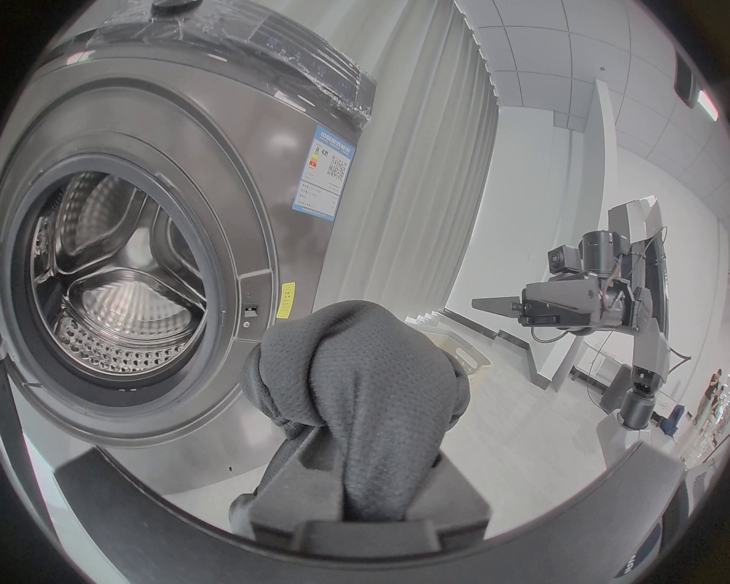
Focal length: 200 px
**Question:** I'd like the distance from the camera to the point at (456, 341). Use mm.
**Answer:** 717 mm

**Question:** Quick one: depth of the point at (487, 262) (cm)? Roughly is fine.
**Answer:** 204 cm

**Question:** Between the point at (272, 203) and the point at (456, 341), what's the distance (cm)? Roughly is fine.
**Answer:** 75 cm

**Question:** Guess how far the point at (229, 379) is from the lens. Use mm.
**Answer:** 242 mm

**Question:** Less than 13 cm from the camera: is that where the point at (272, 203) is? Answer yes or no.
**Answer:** no

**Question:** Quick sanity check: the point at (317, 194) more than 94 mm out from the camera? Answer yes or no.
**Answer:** yes

